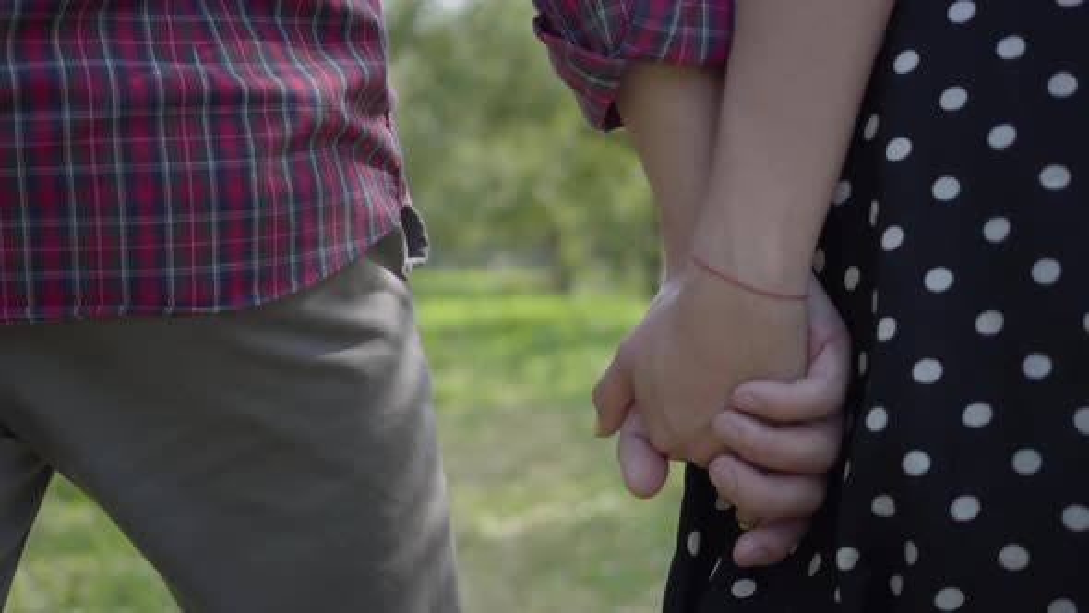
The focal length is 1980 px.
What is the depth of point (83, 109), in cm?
98.5
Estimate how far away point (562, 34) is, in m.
1.035
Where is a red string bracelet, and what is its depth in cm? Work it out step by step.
Position in the image: (744, 285)
Edge pixels: (693, 263), (801, 300)
Apparent span = √((801 − 693)² + (300 − 263)²) = 114 px
Physical span ≈ 5.5 cm
Depth = focal length × physical span / apparent span = 1980 × 5.5 / 114 = 95.5 cm
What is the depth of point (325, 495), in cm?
104.4
